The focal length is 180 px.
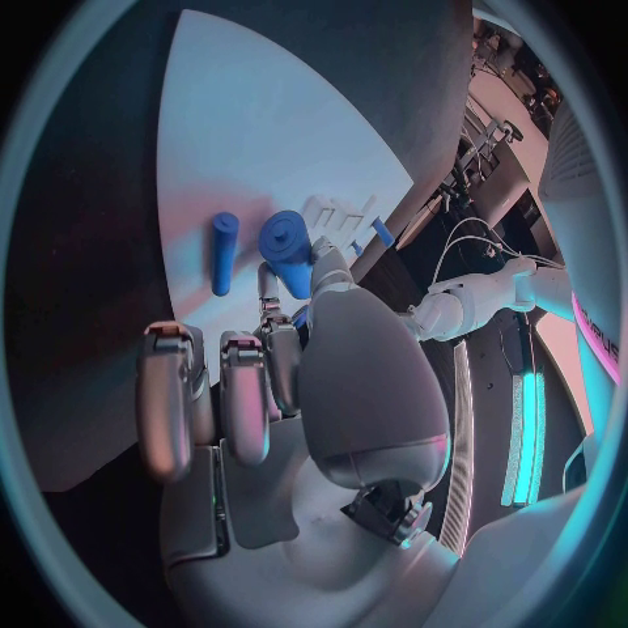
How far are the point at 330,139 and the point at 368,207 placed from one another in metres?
0.133

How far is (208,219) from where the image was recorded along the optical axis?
0.083m

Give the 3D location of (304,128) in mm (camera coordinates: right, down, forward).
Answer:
(-3, -85, 80)

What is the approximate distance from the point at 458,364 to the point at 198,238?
3.493m

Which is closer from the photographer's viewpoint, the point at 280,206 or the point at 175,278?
the point at 175,278

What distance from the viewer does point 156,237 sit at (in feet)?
0.222

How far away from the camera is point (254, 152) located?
0.073m

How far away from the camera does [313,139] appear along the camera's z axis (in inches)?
3.51

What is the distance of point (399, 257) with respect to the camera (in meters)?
2.539

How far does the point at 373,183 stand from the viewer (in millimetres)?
180

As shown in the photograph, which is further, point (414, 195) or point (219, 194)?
point (414, 195)

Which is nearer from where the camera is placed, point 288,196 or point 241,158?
point 241,158

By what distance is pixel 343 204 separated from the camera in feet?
0.518

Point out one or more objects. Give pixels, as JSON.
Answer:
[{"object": "blue peg", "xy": [287, 253]}]

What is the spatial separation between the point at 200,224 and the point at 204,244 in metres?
0.013

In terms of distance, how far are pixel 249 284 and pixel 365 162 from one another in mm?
148

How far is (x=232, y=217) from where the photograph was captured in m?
0.086

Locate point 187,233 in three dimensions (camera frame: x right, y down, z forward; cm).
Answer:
(-6.6, -3.5, 7.8)
